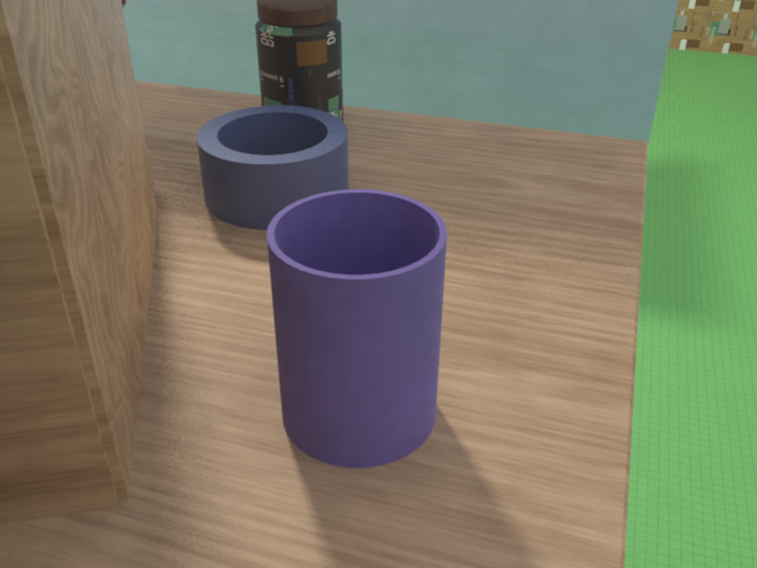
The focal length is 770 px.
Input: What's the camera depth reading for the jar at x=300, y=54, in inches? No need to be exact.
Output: Seen from the camera, the jar at x=300, y=54 lies at a depth of 23 inches.
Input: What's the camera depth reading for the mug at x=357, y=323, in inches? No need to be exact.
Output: Seen from the camera, the mug at x=357, y=323 lies at a depth of 12 inches.
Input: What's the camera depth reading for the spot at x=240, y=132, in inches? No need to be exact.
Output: Seen from the camera, the spot at x=240, y=132 lies at a depth of 22 inches.
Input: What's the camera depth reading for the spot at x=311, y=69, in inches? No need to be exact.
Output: Seen from the camera, the spot at x=311, y=69 lies at a depth of 24 inches.
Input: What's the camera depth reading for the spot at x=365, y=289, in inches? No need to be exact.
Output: Seen from the camera, the spot at x=365, y=289 lies at a depth of 11 inches.
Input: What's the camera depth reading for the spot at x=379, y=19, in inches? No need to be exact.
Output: Seen from the camera, the spot at x=379, y=19 lies at a depth of 33 inches.
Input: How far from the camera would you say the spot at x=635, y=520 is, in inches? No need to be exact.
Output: Measured from the camera, the spot at x=635, y=520 is 50 inches away.
